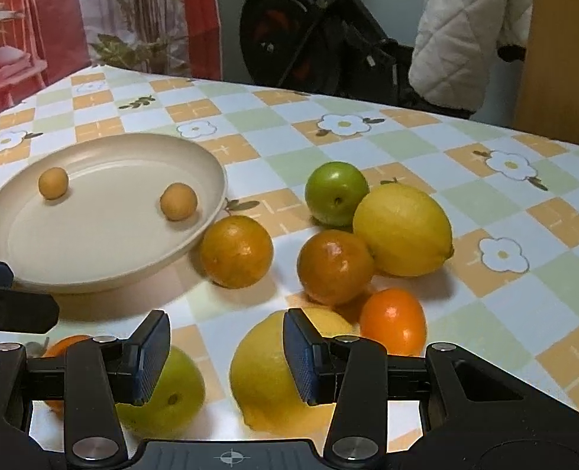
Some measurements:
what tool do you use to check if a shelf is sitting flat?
a spirit level
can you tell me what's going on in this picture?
black gripper fingers are in front of a checkered, flower-patterned tablecloth with assorted round fruit and a white dish on it.
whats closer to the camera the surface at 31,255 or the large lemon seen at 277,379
The large lemon seen at 277,379
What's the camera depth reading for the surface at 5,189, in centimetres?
~32.1 cm
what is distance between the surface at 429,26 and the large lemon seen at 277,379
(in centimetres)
~81.2 cm
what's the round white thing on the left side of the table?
it's a shallow white bowl or plate.
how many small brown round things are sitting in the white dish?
there are two of them.
